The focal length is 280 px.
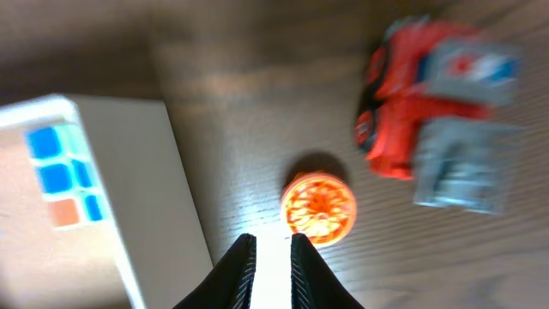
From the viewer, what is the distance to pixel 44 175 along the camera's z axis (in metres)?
0.149

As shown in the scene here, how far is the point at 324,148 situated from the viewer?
210 millimetres

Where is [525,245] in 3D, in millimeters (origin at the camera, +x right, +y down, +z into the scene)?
(204, 75, 223)

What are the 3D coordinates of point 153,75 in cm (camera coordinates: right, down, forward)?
(-8.6, -5.6, 20.1)

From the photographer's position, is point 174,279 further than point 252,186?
No

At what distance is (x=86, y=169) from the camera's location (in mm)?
147

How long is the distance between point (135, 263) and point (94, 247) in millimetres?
127

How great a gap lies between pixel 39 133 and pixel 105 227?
0.311ft

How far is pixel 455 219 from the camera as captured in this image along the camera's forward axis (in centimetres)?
21.9

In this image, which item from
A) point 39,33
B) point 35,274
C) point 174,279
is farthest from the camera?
point 35,274

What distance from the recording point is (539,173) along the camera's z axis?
0.215 meters

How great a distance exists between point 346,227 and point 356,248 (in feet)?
0.125

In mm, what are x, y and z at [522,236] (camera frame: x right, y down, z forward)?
(202, 67, 222)

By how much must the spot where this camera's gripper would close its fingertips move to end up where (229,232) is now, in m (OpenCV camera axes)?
(-0.033, 0.027, 0.122)

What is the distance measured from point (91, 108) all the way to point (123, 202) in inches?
1.67

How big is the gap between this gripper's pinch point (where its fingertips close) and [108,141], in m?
0.088

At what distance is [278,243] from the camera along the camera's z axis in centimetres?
21.9

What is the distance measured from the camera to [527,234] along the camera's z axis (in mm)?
221

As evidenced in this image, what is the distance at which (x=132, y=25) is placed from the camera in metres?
0.196

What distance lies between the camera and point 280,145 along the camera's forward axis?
0.687 ft

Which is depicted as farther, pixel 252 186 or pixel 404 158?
pixel 252 186

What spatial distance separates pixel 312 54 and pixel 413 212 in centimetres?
14.5

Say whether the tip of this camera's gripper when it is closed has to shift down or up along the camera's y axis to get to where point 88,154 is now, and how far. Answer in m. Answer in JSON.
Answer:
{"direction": "up", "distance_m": 0.035}

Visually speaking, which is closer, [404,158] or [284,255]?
[404,158]

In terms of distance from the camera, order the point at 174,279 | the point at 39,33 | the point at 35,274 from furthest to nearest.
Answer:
the point at 35,274, the point at 39,33, the point at 174,279

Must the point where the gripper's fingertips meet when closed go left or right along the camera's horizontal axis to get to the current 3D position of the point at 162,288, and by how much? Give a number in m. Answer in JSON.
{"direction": "left", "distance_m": 0.053}

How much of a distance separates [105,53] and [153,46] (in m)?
0.035
